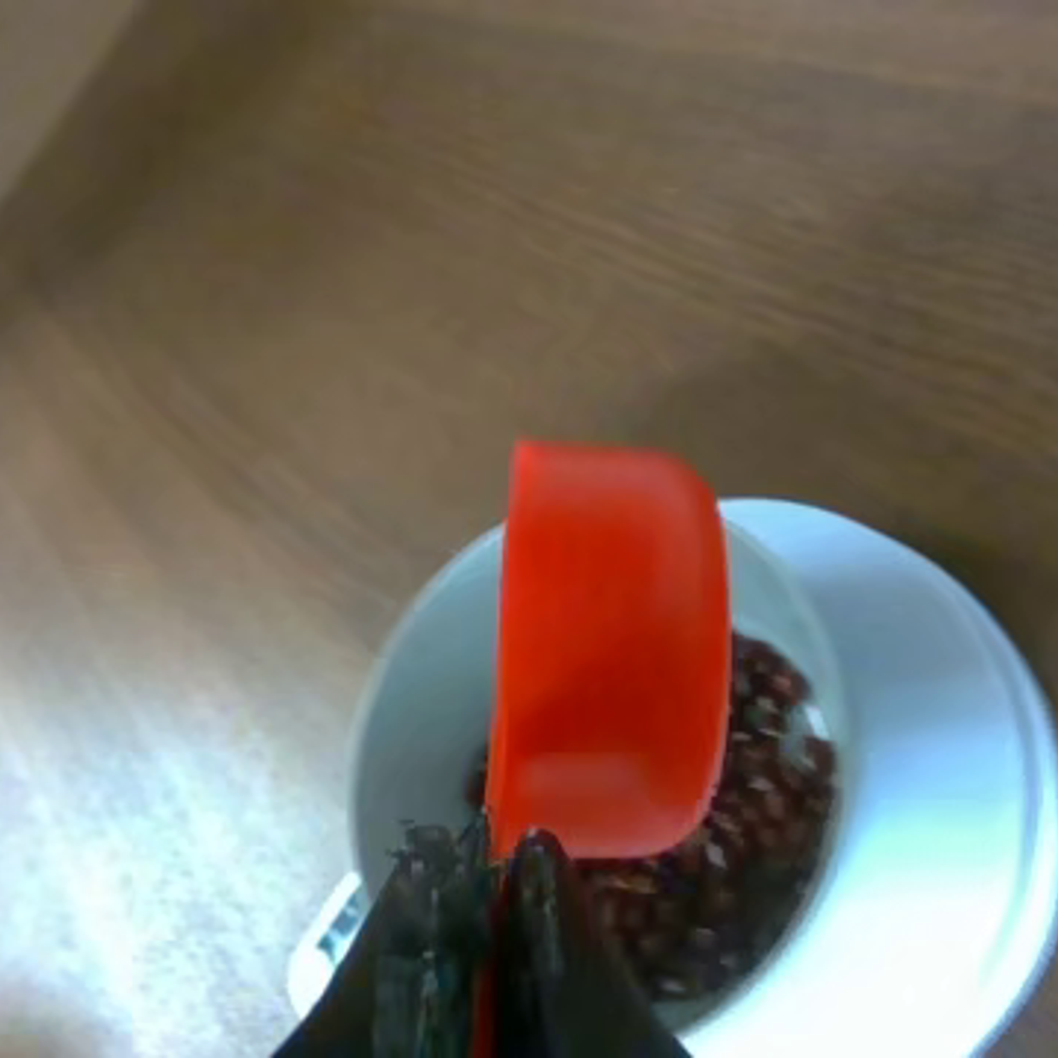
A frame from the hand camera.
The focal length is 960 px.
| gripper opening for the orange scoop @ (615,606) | 26 mm |
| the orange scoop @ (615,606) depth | 106 mm |
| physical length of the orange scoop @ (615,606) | 50 mm |
